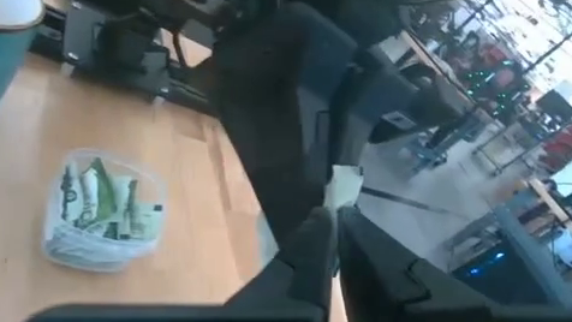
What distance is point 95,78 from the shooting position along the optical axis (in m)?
0.464

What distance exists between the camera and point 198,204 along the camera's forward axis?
1.443 ft

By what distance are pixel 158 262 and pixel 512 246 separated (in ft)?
9.981

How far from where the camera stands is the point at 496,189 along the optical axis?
3578mm

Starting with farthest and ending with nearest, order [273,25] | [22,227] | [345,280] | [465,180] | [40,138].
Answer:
[465,180] > [40,138] > [22,227] > [273,25] > [345,280]

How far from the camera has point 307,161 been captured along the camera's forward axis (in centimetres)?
13.7

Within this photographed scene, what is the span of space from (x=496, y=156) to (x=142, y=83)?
3.875m

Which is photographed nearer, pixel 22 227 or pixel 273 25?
pixel 273 25

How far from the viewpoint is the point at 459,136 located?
12.821 ft

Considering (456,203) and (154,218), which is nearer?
(154,218)

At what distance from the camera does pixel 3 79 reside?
29.5 centimetres

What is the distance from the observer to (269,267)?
70 mm

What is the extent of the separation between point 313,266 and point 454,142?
4.226 m

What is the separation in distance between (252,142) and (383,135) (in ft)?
0.329

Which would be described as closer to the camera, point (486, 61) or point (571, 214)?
point (571, 214)

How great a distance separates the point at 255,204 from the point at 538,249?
298.4cm

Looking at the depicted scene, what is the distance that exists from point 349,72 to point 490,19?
181.11 inches

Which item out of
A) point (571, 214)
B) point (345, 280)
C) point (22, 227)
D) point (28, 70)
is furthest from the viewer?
point (571, 214)

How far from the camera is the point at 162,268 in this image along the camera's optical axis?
355 mm

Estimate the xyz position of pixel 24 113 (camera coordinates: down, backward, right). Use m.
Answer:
(-0.045, -0.371, -0.247)

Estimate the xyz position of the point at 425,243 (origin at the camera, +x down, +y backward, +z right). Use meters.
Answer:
(0.657, -3.081, 1.118)

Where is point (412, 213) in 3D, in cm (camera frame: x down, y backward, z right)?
(45.0, -333.3, 109.3)

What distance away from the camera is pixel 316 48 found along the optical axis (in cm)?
13.7
